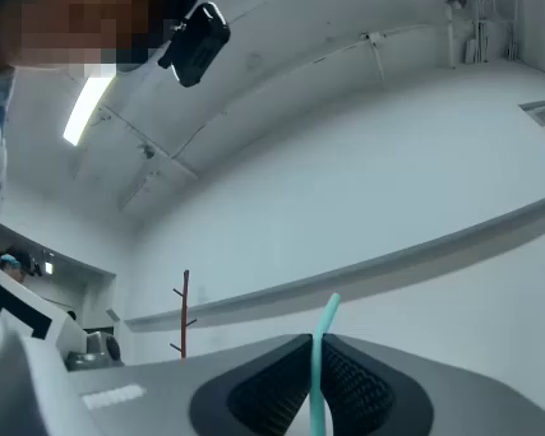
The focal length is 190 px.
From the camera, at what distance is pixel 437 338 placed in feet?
1.868

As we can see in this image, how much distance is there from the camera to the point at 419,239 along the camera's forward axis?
28.48 inches

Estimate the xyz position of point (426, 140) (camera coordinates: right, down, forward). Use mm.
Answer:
(937, -525, 939)

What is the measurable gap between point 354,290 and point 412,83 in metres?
1.853

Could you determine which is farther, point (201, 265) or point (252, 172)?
point (252, 172)

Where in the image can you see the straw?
(318, 383)

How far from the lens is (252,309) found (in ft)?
4.246

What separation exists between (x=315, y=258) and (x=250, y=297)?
56.9 cm

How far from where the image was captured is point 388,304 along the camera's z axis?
79.5cm

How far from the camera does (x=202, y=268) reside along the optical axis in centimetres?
159.4

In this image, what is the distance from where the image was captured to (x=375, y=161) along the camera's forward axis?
3.588ft

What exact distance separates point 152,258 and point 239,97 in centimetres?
215.4

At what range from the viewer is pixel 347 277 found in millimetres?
1000

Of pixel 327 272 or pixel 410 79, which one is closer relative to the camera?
pixel 327 272

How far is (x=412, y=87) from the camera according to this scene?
124.6cm

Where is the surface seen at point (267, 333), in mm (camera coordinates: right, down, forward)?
(-59, 741, 1129)

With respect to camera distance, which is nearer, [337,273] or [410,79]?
[337,273]

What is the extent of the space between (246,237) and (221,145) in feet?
4.387
